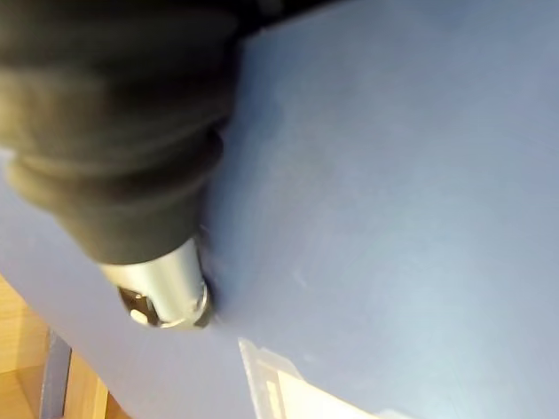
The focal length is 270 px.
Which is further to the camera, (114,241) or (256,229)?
(256,229)

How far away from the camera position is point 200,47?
2.35 inches

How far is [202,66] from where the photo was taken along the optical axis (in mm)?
62

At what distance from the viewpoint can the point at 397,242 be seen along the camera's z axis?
0.06 meters

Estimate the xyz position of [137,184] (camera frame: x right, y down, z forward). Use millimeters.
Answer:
(-32, -6, 60)

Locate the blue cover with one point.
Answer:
(395, 200)

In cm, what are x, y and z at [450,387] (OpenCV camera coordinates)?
(4.2, 4.4, 6.6)

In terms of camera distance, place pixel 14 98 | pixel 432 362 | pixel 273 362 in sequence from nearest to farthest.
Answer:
pixel 14 98 → pixel 432 362 → pixel 273 362

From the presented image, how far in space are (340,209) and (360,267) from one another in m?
0.02

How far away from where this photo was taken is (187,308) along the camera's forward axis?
86 mm

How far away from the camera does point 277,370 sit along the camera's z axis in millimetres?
93

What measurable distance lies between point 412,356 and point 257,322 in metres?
0.05

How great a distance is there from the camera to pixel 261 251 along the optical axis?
0.273 ft

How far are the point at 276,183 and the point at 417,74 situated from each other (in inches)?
1.52

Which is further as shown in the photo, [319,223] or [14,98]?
[319,223]

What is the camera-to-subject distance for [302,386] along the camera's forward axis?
90 mm

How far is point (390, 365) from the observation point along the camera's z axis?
0.07 meters
